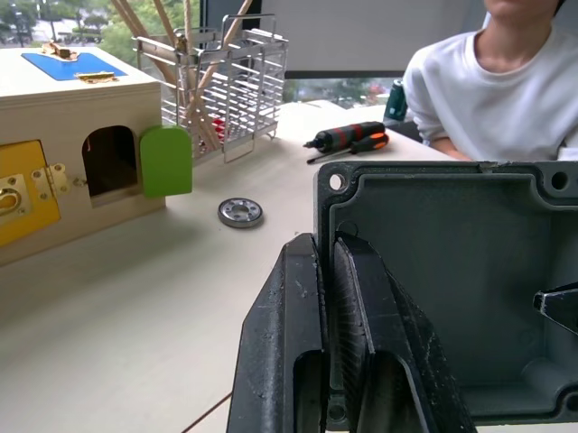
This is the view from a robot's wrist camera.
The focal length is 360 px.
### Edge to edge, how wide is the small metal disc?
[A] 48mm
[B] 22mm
[A]

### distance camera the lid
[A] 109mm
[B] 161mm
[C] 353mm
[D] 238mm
[A]

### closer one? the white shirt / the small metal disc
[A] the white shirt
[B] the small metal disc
[B]

